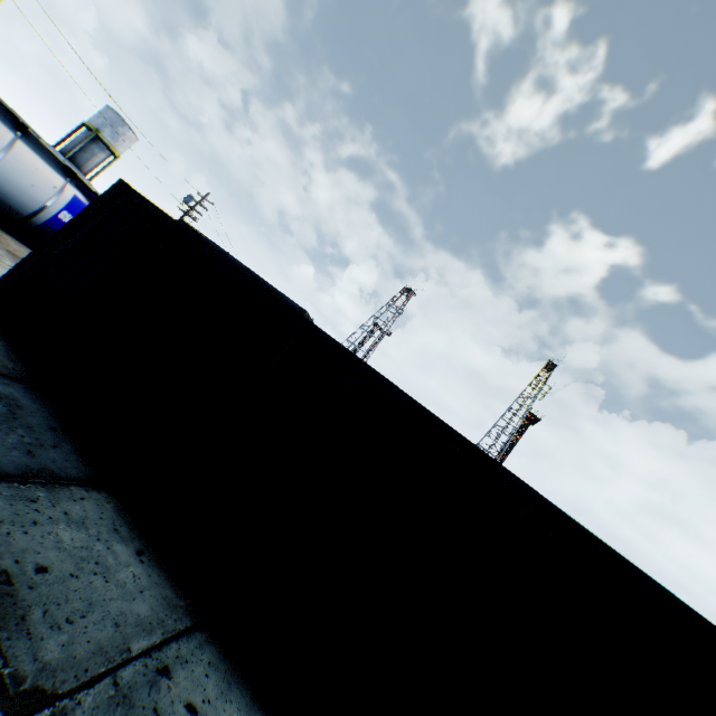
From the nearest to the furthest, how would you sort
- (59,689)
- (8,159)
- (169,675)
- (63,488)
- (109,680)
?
(59,689)
(109,680)
(169,675)
(63,488)
(8,159)

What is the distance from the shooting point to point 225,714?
2.78m

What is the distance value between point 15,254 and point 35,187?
287cm

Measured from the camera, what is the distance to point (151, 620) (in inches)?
118

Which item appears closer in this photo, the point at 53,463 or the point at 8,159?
the point at 53,463

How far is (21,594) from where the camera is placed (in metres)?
2.41

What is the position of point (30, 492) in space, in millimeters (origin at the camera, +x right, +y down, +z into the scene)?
(-2930, 1207, 3205)

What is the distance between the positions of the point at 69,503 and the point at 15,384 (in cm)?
214

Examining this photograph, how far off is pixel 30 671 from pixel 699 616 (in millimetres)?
4819

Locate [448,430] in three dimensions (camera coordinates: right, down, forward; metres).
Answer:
(0.97, 0.77, 3.84)

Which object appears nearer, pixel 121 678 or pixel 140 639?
pixel 121 678

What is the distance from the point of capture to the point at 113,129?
40.1 metres

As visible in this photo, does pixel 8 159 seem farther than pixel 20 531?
Yes

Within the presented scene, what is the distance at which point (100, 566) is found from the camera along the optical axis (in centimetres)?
308

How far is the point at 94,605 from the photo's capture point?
2732mm

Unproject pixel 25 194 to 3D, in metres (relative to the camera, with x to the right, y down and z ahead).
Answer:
(-10.40, -5.12, 11.19)

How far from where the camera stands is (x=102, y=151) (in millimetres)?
40594

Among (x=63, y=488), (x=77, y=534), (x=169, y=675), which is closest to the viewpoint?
(x=169, y=675)

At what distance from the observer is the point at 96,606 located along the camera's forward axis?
108 inches

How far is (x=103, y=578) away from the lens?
3002 mm

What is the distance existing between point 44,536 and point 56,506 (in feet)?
1.44

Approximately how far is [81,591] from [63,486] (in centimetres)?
128

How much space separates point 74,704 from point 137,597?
102cm
